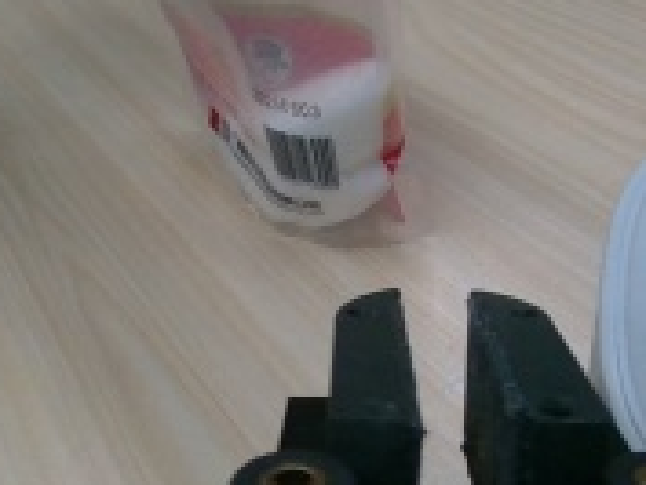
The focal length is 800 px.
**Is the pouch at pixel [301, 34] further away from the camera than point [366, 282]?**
Nope.

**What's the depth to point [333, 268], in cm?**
27.9 cm.

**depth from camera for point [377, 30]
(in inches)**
8.9 in.

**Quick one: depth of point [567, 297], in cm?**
25.0 cm.

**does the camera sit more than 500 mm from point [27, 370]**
Nope.

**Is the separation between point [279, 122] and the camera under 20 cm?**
Nope.

